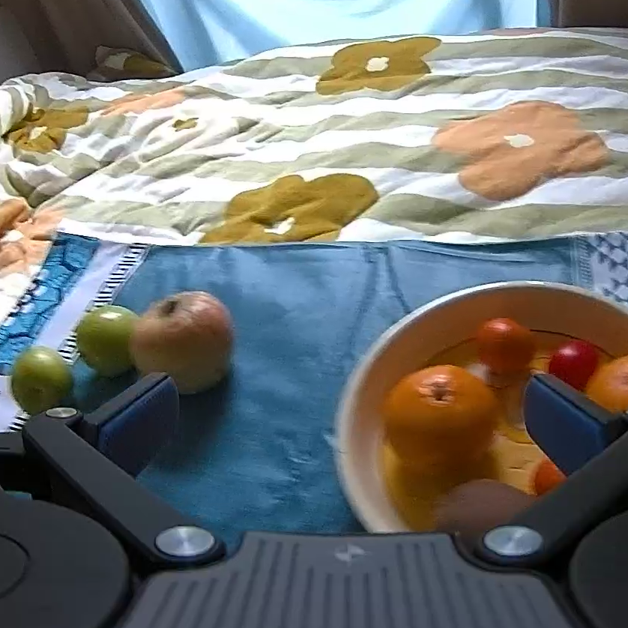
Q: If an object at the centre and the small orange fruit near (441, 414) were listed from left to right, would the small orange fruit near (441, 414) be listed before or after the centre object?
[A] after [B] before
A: A
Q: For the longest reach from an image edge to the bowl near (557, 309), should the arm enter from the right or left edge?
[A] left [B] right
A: A
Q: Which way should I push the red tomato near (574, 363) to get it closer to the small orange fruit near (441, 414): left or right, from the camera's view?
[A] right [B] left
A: B
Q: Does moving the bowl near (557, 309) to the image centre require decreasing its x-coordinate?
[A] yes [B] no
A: A
